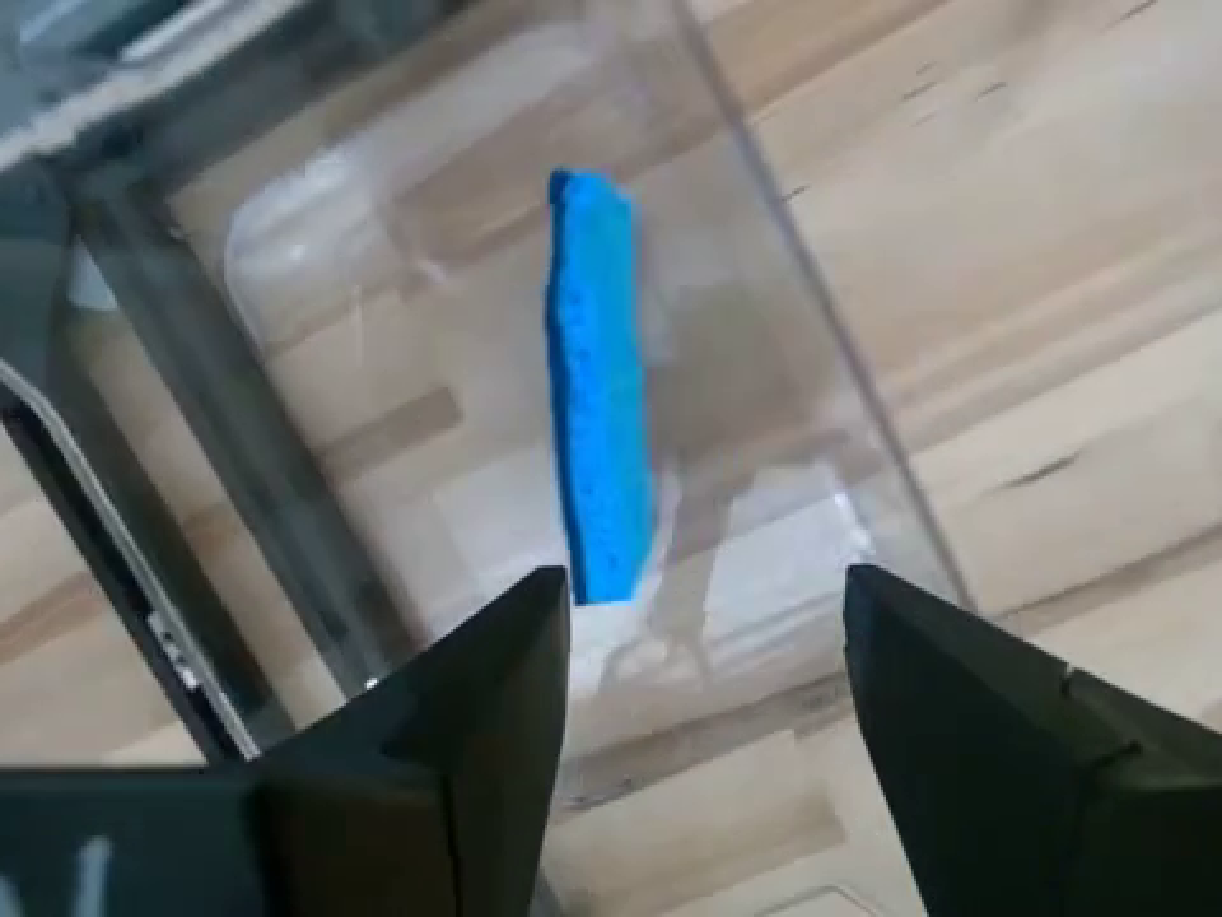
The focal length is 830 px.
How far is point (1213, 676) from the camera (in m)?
0.255
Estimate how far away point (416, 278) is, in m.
0.257
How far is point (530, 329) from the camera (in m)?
0.256
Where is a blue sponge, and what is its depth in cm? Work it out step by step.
Position in the image: (599, 436)
Edges: (584, 175), (612, 599)
Size in the image = √((612 − 584)² + (599 − 175)²) = 425 px
True size ≈ 9.9 cm
Distance = focal length × true size / size in the image = 830 × 9.9 / 425 = 19.3 cm
